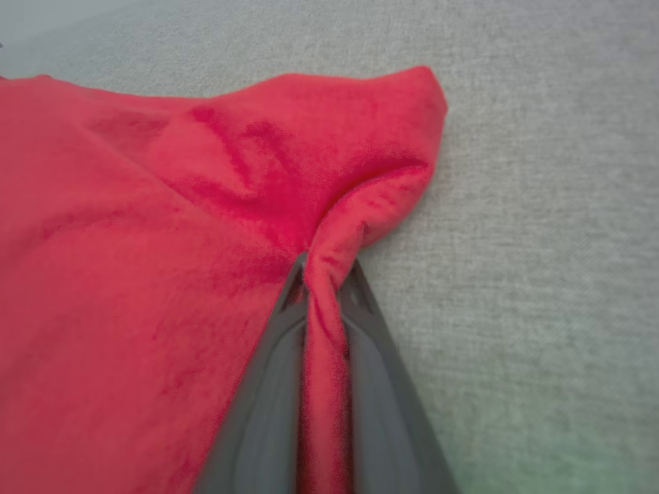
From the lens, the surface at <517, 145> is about 3.9 inches away.
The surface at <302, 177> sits 3.7 inches from the camera.
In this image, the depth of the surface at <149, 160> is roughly 4.5 inches.
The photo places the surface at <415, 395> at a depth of 2.4 inches.
